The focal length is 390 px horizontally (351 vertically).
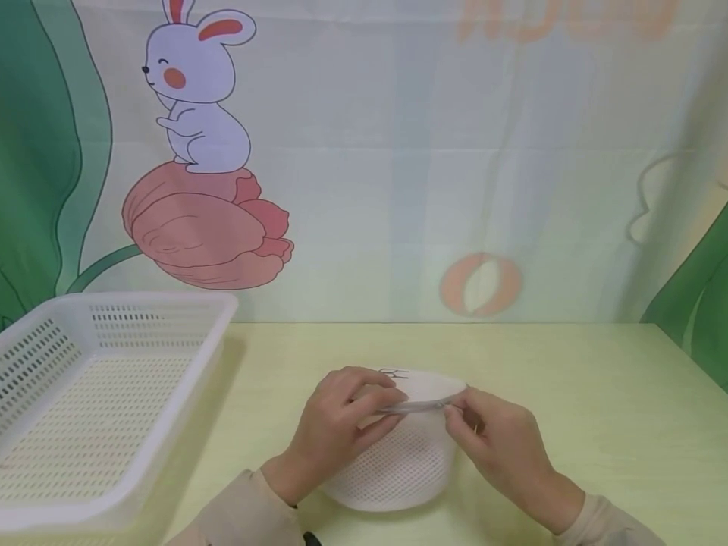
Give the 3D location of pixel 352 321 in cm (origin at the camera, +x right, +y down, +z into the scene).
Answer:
(-2.0, 9.6, 70.2)

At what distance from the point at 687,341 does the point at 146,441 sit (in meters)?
0.769

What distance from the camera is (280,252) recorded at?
629mm

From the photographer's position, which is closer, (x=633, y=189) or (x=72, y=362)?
(x=633, y=189)

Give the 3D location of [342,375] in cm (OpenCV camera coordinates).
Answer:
(-1.9, 10.9, 37.9)

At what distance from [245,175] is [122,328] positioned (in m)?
0.325

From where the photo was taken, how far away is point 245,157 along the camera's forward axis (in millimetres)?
544

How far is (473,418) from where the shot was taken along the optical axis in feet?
1.161

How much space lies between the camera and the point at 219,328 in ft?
1.758

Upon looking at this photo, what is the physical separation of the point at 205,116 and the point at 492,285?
0.506 meters

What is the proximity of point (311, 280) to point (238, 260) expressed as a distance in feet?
0.385

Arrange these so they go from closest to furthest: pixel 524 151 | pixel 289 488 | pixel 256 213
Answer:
pixel 289 488, pixel 524 151, pixel 256 213

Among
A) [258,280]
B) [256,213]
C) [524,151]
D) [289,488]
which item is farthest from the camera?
[258,280]

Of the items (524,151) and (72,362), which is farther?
(72,362)

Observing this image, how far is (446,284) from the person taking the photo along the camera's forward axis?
0.656 meters

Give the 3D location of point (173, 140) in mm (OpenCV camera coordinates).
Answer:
(-245, -191, 541)

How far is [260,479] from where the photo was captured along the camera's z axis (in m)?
0.351

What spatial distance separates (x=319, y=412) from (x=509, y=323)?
0.478 m

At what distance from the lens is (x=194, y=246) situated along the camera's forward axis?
630mm

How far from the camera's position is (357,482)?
39.7 cm

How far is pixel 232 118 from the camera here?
0.520m

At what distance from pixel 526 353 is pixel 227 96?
0.599 meters

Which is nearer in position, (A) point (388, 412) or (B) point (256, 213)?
(A) point (388, 412)
